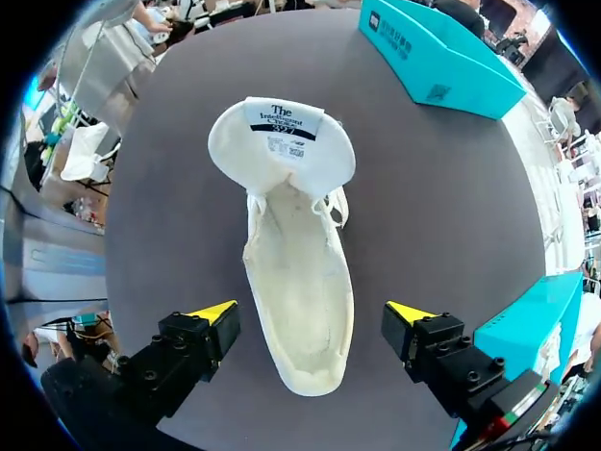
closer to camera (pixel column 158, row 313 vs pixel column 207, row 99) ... Pixel column 158, row 313.
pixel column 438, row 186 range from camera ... 25 centimeters.
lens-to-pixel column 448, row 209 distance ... 24 centimeters.
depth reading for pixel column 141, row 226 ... 26 centimeters.
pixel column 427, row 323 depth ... 6 centimeters.
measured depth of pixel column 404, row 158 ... 26 centimeters.
